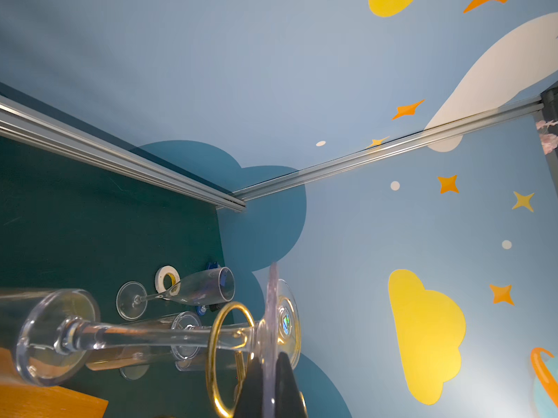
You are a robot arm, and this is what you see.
whats closer to the camera the surface at (186,376) or the surface at (86,137)
the surface at (86,137)
How far does the camera sit from the surface at (37,223)? Report lengths in cm.
31.5 cm
distance from camera to the surface at (517,388)? Report lengths in cm.
59.9 cm
What's the 3D distance the surface at (69,92) to the surface at (86,137)? Report lengths in cm.
6.0 cm
Tell me the distance between the surface at (65,154) and the surface at (517,388). Report lengths in cm.
108.6 cm
From the camera, how far is the surface at (65,154)? Report lengths in cm.
32.7 cm
What's the distance to the surface at (69,92) from the camera position? Report lengths in cm.
30.1 cm
